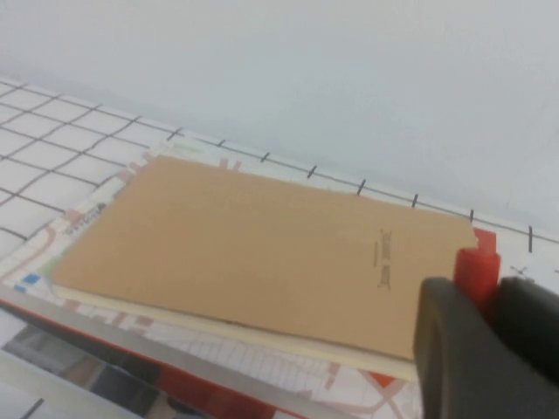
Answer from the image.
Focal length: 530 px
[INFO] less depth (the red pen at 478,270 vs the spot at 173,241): The red pen at 478,270.
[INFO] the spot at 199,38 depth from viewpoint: 45.6 centimetres.
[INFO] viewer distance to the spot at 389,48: 40.5 centimetres.
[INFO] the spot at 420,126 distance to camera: 43.2 centimetres.
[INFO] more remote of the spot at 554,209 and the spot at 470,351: The spot at 554,209.
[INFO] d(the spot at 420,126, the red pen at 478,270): 34.0 centimetres.
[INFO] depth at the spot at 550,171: 41.8 centimetres.
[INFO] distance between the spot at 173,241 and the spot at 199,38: 24.2 centimetres.
